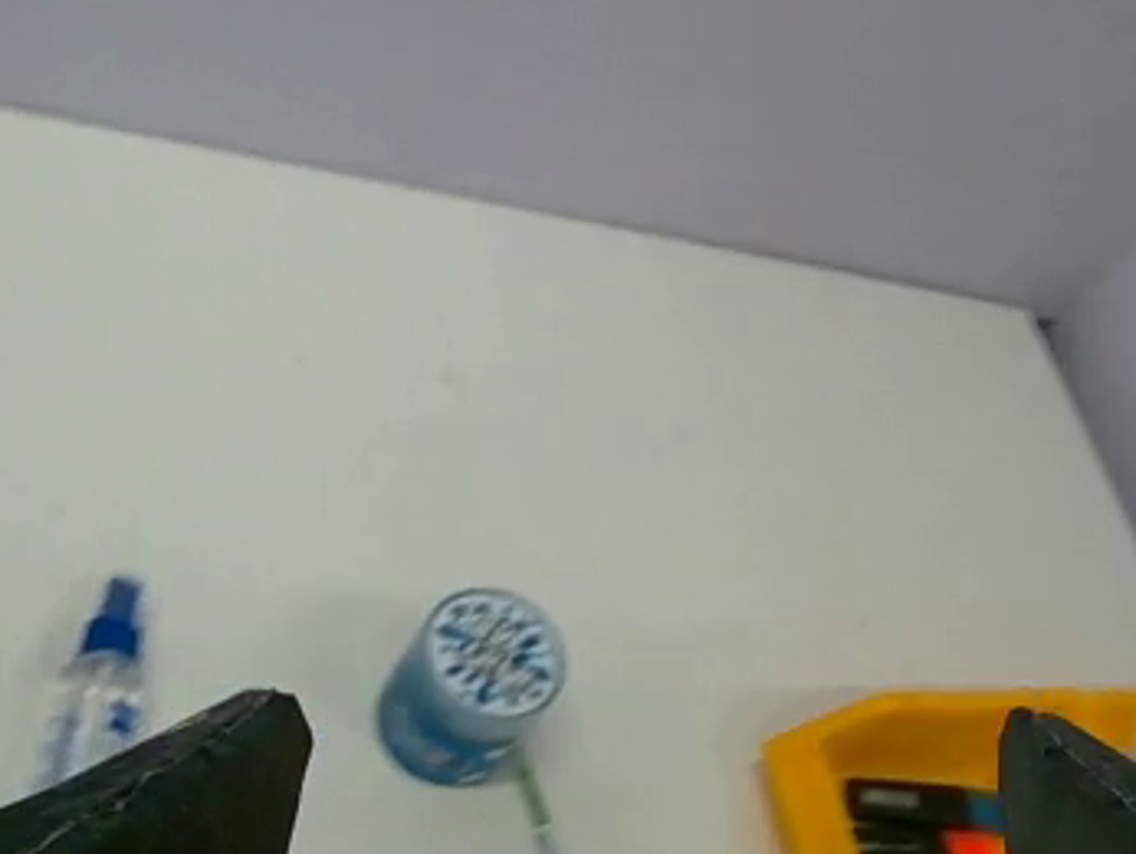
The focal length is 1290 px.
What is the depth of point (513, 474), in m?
0.693
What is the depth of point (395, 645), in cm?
60.4
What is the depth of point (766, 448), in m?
0.804
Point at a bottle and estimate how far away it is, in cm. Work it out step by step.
Pixel: (93, 724)
Endpoints: (61, 678), (141, 694)
Size in the image = √((141 − 61)² + (694 − 678)²) = 82 px
Real size ≈ 3.0 cm
Distance = focal length × real size / size in the image = 1290 × 3.0 / 82 = 47.2 cm
